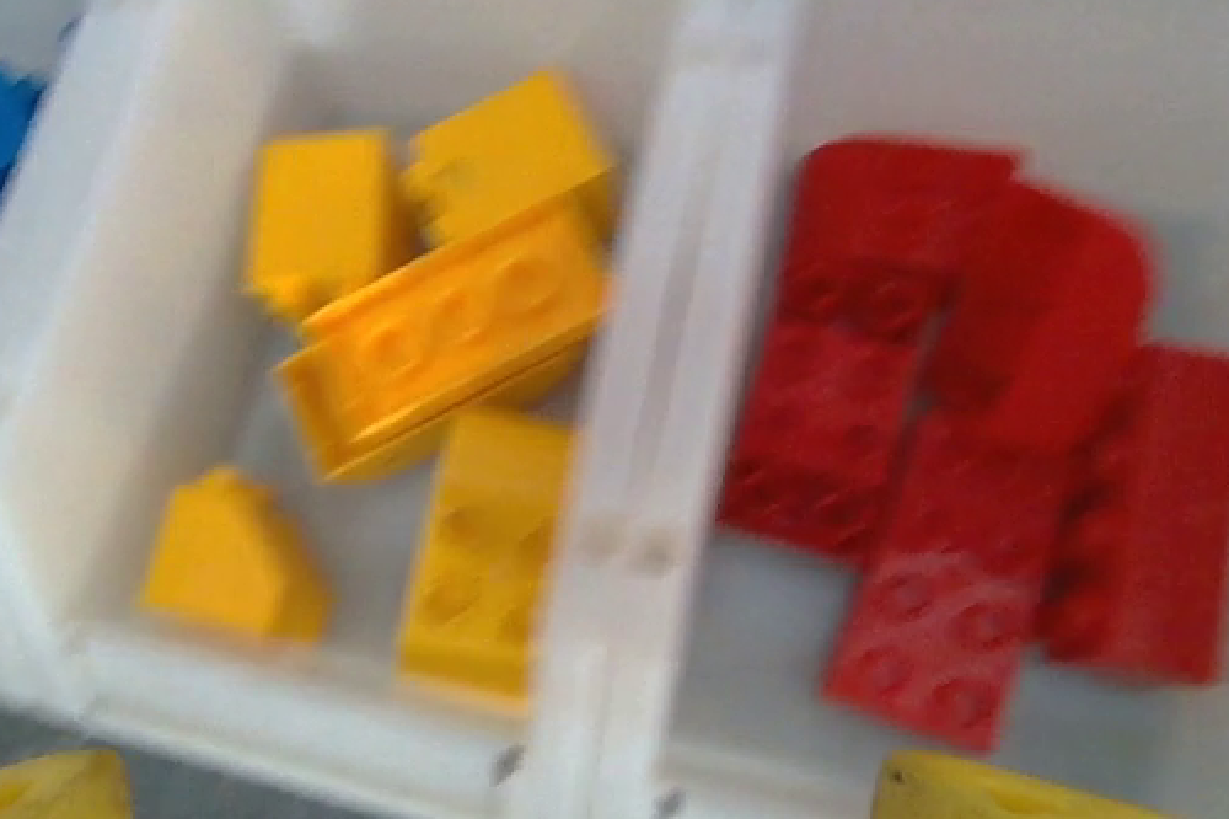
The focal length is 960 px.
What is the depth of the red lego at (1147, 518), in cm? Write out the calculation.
Real size ≈ 6.4 cm
Opposite edges: (1127, 676), (1170, 344)
Size in pixels = √((1170 - 1127)² + (676 - 344)²) = 335 px
Distance from the camera = focal length × real size / size in pixels = 960 × 6.4 / 335 = 18.3 cm
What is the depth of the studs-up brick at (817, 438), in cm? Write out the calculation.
Real size ≈ 4.8 cm
Opposite edges: (789, 541), (848, 330)
Size in pixels = √((848 - 789)² + (541 - 330)²) = 219 px
Distance from the camera = focal length × real size / size in pixels = 960 × 4.8 / 219 = 21.0 cm
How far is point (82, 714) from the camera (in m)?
0.203
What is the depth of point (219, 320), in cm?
23.2
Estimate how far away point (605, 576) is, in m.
0.147
